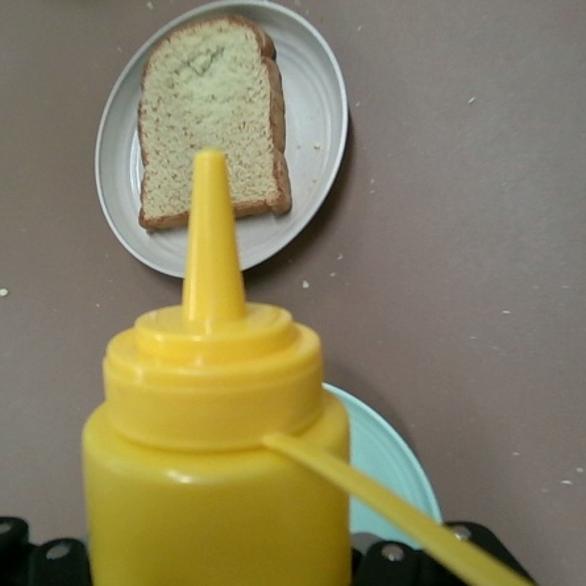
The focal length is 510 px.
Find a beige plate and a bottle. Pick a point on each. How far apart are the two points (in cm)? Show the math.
Beige plate: at (316, 119), depth ≈ 34.8 cm
Bottle: at (204, 461), depth ≈ 8.0 cm
Gap across the image ≈ 16.3 cm
Depth gap = 34.8 - 8.0 = 26.8 cm
Total distance = √(gap across the image² + depth gap²) = √(16.3² + 26.8²) = 31.4 cm
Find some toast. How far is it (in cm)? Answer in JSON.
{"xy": [208, 119], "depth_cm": 36.2}
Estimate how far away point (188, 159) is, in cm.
36.6
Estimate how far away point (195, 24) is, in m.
0.370
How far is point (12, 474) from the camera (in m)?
0.431
